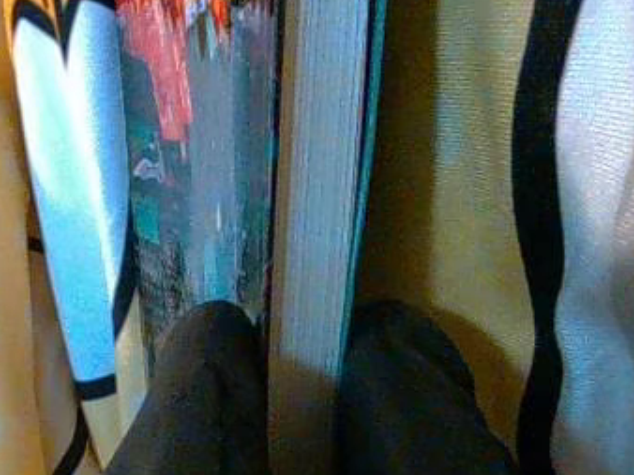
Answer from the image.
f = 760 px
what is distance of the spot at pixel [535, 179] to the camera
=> 0.092 m
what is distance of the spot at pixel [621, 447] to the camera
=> 0.094 m
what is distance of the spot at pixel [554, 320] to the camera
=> 0.094 m
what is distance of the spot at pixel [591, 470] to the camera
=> 0.097 m
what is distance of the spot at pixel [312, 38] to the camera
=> 0.079 m
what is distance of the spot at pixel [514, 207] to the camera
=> 0.095 m
